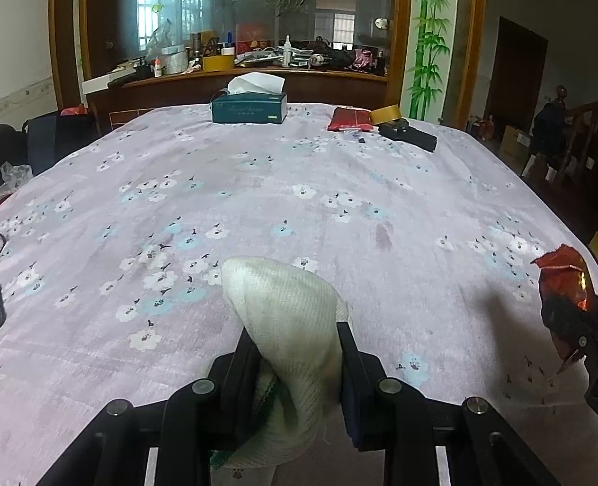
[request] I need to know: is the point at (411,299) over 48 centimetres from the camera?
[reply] No.
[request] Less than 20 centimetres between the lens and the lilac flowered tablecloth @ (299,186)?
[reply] No.
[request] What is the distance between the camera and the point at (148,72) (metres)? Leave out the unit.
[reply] 0.863
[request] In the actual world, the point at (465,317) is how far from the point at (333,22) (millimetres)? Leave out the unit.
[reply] 1035
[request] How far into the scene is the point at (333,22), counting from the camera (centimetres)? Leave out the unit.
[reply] 80.3
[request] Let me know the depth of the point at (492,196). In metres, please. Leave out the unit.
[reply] 0.354
